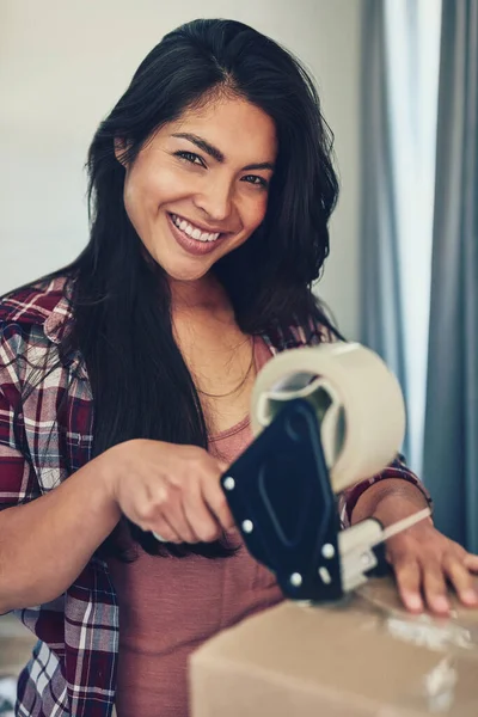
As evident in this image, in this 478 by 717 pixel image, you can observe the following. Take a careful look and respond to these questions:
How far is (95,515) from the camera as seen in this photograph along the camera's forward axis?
824mm

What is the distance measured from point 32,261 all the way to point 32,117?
0.41m

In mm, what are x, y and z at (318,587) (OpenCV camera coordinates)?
(57, 163, 632)

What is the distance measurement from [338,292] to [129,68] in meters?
0.94

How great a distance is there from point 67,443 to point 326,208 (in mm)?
524

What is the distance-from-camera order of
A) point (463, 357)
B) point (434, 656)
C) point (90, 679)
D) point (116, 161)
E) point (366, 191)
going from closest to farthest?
1. point (434, 656)
2. point (90, 679)
3. point (116, 161)
4. point (463, 357)
5. point (366, 191)

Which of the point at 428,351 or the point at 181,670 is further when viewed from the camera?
the point at 428,351

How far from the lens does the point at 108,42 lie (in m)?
2.61

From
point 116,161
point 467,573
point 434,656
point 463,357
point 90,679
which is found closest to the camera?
point 434,656

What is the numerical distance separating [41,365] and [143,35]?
184 centimetres

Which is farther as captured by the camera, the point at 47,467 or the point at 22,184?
the point at 22,184

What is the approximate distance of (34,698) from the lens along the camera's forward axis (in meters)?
1.13

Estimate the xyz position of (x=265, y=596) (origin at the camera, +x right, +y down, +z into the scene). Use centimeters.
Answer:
(3, 29, 109)

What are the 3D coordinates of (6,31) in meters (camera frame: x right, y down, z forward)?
(-0.66, -0.92, 2.51)

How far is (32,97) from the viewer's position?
2549 millimetres

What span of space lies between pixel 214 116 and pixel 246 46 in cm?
13

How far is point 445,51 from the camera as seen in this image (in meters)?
2.25

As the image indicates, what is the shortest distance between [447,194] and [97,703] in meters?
1.62

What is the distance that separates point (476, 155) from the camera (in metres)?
2.17

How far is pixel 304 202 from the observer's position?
1.25 meters

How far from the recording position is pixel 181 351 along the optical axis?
47.1 inches

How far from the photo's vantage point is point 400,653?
594 millimetres

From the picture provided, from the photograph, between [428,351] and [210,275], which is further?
[428,351]
